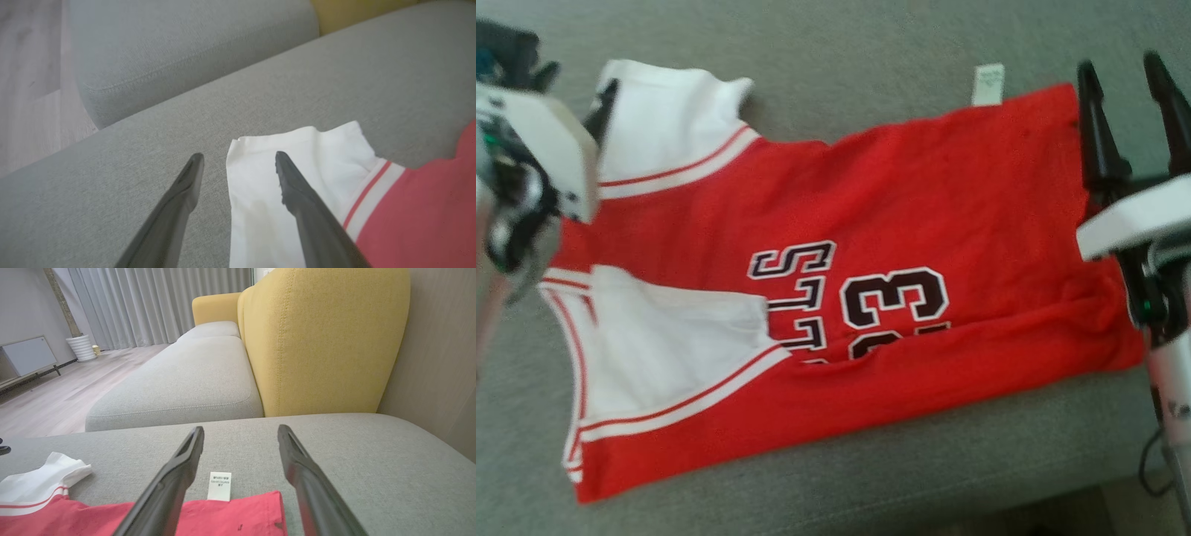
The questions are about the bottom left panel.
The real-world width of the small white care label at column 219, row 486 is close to 26 millimetres.
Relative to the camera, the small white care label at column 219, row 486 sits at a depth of 217 millimetres.
